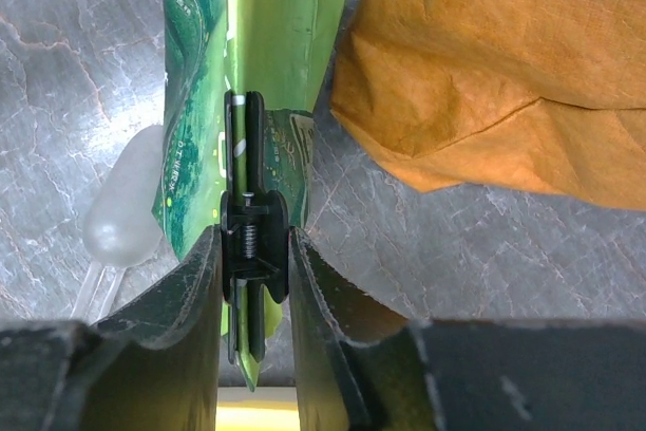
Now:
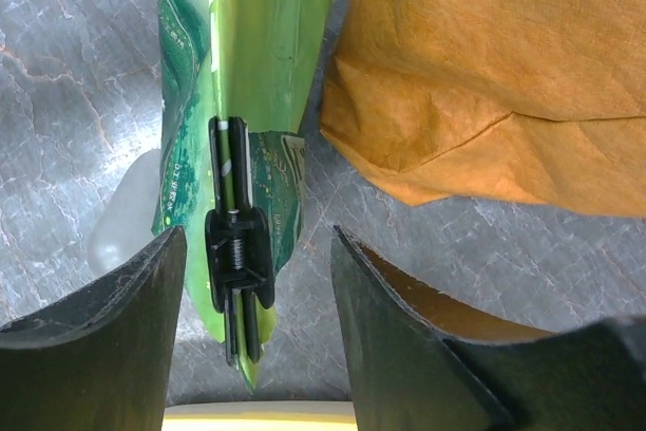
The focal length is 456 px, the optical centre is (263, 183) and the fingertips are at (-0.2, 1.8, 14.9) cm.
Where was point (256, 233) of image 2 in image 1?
[272, 219]
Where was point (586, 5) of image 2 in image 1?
out of view
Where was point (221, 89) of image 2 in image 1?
[237, 59]
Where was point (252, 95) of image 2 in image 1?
[267, 69]
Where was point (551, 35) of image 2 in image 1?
[604, 14]
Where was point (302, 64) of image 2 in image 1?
[320, 38]
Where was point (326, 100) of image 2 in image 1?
[337, 78]
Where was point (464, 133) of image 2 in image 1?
[486, 118]
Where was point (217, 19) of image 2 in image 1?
out of view
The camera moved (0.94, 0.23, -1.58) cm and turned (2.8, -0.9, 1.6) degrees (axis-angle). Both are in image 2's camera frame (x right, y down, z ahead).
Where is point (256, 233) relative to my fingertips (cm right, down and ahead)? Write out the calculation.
In image 1: (272, 219)
Lens distortion: small
Corrected for the turn = (272, 219) rotated by (-2.8, 0.9, -1.6) degrees = (281, 241)
Shift in x = 281 − 256 = 25 px
Pixels from centre = 281 − 263 = 18 px
Depth = (focal length × move right − pixels from centre × move ahead) ÷ shift = (456 × 0.94 − 18 × (-1.58)) ÷ 25 = (428.64 − (-28.44)) ÷ 25 = 457.08 ÷ 25 = 18.3 cm
Right of the camera = (x − centre x) × depth ÷ focal length = (256 − 263) × 18.3 ÷ 456 = -0.3 cm
Down from the camera = (y − centre y) × depth ÷ focal length = (233 − 183) × 18.3 ÷ 456 = 2.0 cm
From the fingertips = (right, down, depth) − fingertips = (-0.3, 2.0, 18.3) − (-0.2, 1.8, 14.9) = (-0.1, 0.2, 3.4) cm
Would the fingertips close on that exact spot? no
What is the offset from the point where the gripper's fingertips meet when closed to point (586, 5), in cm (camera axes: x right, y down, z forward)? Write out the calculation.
In image 1: out of view, so can't triangulate
Depth by eye ≈ 15.9 cm
Right of the camera ≈ 11.4 cm
Down from the camera ≈ -6.3 cm
From the fingertips = (right, down, depth) − fingertips = (11.4, -6.3, 15.9) − (-0.2, 1.8, 14.9) = (11.6, -8.1, 1.0) cm
Would the fingertips close on that exact spot? no
